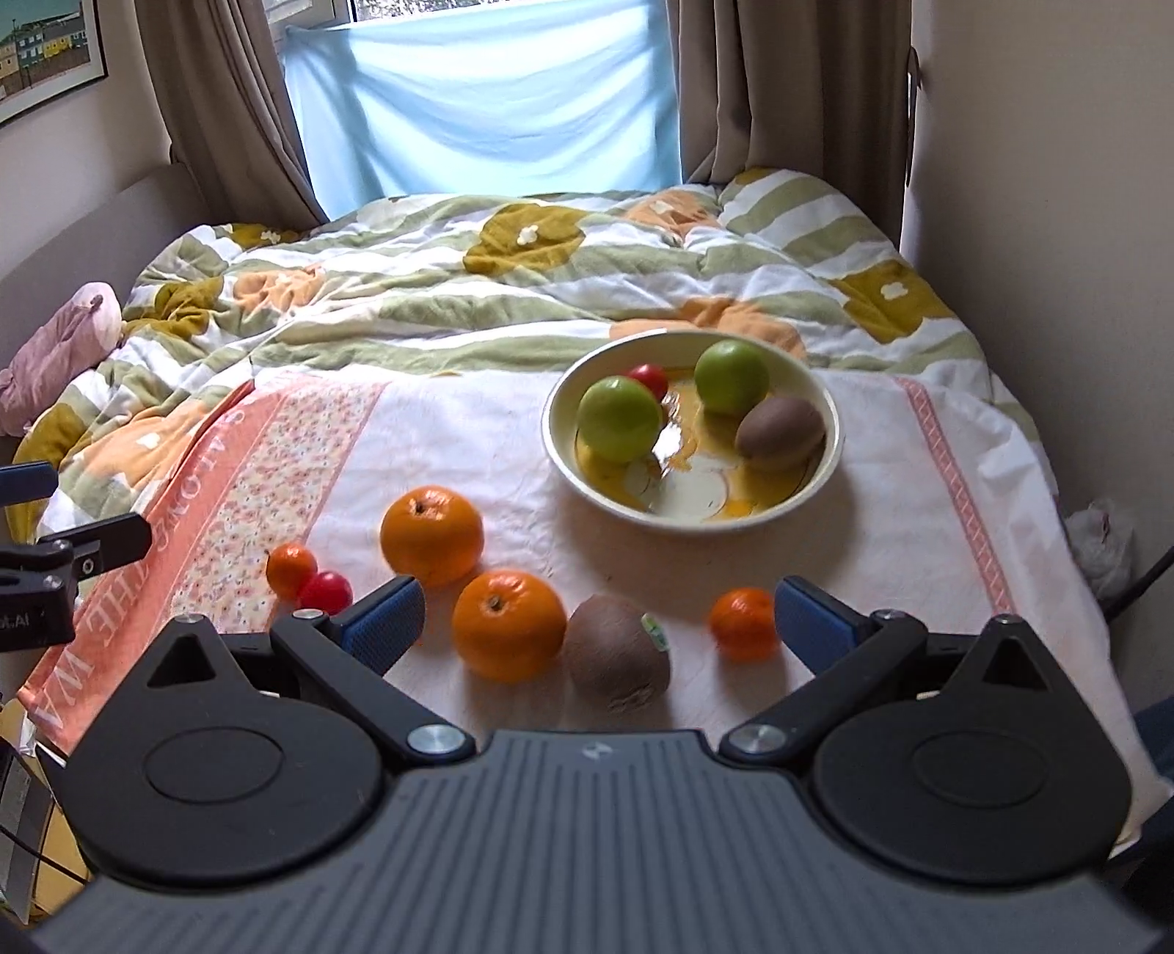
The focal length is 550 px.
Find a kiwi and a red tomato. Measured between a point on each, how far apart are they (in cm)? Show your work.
Kiwi: pixel (613, 647), depth: about 22.6 cm
Red tomato: pixel (328, 591), depth: about 28.5 cm
Offset in the image plane: about 16.3 cm
Depth offset = 28.5 - 22.6 = 5.9 cm
Straight-line distance = sqrt(offset in the image plane^2 + depth offset^2) = sqrt(16.3^2 + 5.9^2) = 17.3 cm
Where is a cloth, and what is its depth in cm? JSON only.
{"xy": [556, 94], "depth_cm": 128.1}
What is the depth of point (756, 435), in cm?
32.8
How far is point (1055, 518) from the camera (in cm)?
24.1
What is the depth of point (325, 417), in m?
0.438
